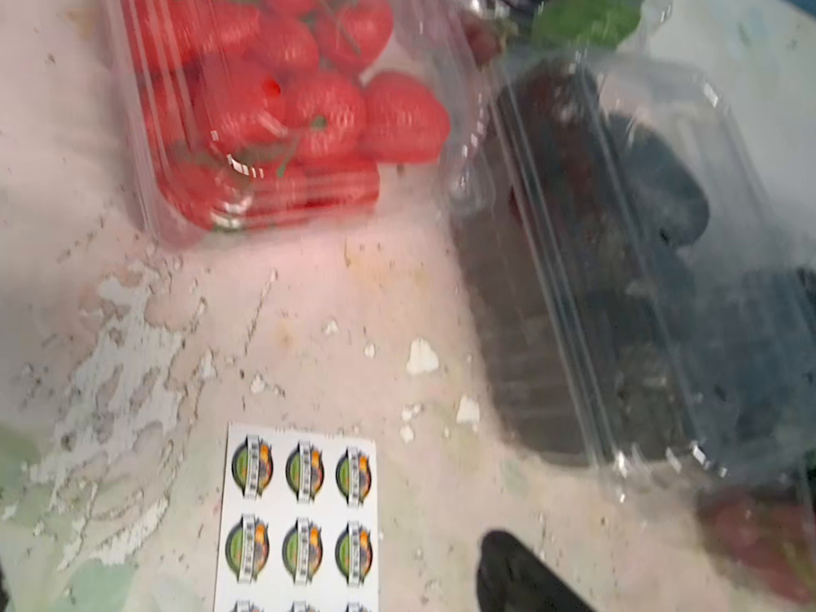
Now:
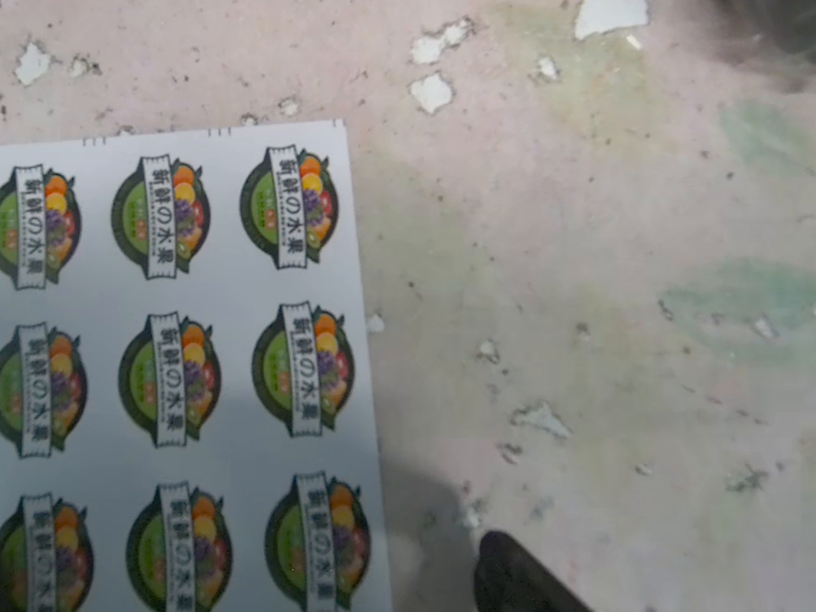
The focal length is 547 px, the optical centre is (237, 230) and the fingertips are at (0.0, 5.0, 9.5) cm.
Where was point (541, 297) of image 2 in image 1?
[439, 533]
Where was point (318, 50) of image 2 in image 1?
[368, 405]
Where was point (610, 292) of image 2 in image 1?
[462, 534]
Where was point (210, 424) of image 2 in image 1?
[317, 575]
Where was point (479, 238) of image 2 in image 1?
[419, 503]
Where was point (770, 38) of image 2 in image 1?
[517, 436]
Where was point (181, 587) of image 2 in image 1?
out of view
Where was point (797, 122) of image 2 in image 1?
[523, 473]
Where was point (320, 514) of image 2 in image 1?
out of view
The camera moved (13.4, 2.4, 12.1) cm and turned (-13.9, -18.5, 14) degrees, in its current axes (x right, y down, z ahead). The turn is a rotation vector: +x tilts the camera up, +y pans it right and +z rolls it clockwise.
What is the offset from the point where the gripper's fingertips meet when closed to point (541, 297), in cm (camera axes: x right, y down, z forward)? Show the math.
In image 1: (439, 533)
Lens distortion: small
Without the rotation = (439, 533) rotated by (13.9, 18.5, -14) degrees = (706, 337)
Disparity in x = 706 - 541 = 165 px
Pixels from centre = 706 - 237 = 469 px
Depth = (focal length × move right - pixels from centre × move ahead) / disparity = (547 × 13.4 - 469 × 12.1) / 165 = (7329.8 - 5674.9) / 165 = 1654.9 / 165 = 10.0 cm
Right of the camera = (x - centre x) × depth / focal length = (541 - 237) × 10.0 / 547 = 5.6 cm
Down from the camera = (y - centre y) × depth / focal length = (297 - 230) × 10.0 / 547 = 1.2 cm
From the fingertips = (right, down, depth) - fingertips = (5.6, 1.2, 10.0) - (0.0, 5.0, 9.5) = (5.6, -3.8, 0.5) cm
If I closed now, would that point be between the fingertips? no
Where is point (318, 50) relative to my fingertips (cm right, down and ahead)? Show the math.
In image 1: (368, 405)
Lens distortion: small
Without the rotation = (368, 405) rotated by (13.9, 18.5, -14) degrees = (595, 219)
Disparity in x = 595 - 318 = 277 px
Pixels from centre = 595 - 237 = 358 px
Depth = (focal length × move right - pixels from centre × move ahead) / disparity = (547 × 13.4 - 358 × 12.1) / 277 = (7329.8 - 4331.8) / 277 = 2998 / 277 = 10.8 cm
Right of the camera ≈ 1.6 cm
Down from the camera ≈ -3.3 cm
From the fingertips = (right, down, depth) - fingertips = (1.6, -3.3, 10.8) - (0.0, 5.0, 9.5) = (1.6, -8.3, 1.3) cm
If I closed now, would that point be between the fingertips? no
